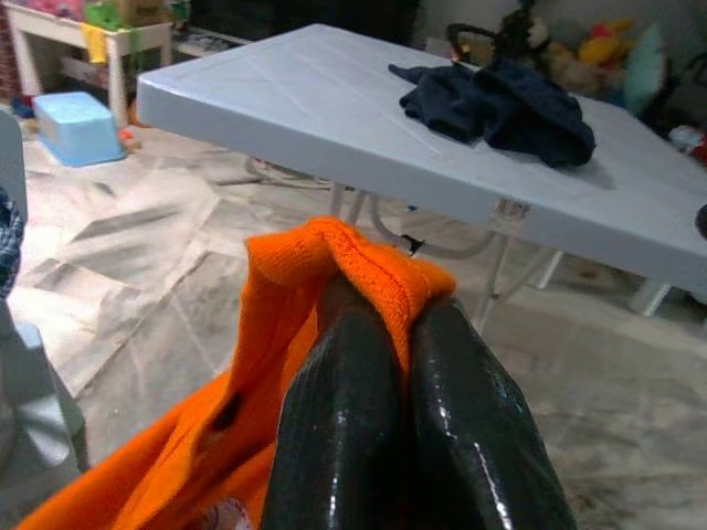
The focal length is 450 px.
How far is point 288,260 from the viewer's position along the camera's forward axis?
0.086 meters

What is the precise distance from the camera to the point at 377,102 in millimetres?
552

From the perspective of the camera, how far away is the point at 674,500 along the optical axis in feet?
3.480

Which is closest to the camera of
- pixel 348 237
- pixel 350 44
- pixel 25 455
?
pixel 348 237

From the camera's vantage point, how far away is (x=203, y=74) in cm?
48.4

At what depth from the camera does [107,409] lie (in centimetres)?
93.2

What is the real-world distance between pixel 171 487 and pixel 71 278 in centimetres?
130.9

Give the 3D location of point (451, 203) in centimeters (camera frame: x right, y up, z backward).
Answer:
(9.2, 6.0, -43.2)

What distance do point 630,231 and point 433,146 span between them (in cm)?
20.6

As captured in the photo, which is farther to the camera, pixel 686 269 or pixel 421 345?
pixel 686 269

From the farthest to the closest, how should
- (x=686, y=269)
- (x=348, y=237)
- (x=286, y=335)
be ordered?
(x=686, y=269), (x=286, y=335), (x=348, y=237)

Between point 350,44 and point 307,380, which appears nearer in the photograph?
point 307,380

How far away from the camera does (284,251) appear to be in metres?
0.086

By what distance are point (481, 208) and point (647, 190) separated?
253 millimetres

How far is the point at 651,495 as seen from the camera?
3.464 ft

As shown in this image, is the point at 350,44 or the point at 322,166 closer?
the point at 322,166

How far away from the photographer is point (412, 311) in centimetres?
7.1

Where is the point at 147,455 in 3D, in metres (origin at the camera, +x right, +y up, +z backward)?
(-0.056, -0.051, -0.122)

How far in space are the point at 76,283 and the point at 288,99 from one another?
100.0 cm

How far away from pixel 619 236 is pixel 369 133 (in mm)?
261

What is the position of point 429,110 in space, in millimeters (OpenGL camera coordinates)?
(85, 177, -513)

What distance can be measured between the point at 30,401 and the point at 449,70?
2.373 ft

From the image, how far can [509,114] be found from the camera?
495mm
